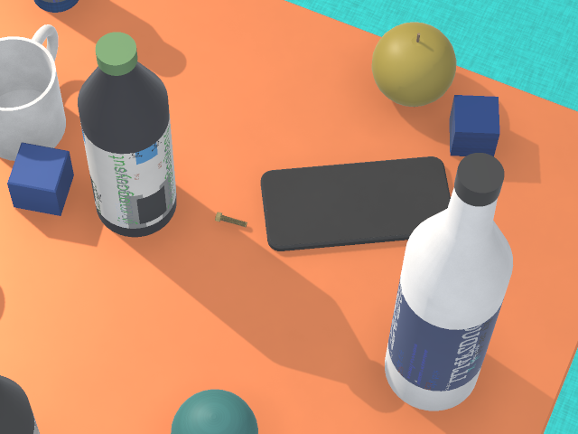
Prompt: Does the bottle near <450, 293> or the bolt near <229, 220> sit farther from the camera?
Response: The farther one is the bolt.

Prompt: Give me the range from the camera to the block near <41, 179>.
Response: That's 124 cm.

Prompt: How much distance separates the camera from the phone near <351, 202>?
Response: Its depth is about 127 cm.

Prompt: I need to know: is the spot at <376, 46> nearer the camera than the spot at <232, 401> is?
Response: No

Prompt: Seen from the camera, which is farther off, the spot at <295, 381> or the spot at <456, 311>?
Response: The spot at <295, 381> is deeper.

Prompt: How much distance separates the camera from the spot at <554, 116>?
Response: Estimated at 133 cm.

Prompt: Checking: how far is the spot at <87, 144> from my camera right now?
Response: 116 cm or so.

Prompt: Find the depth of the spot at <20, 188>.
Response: 124 cm, roughly.

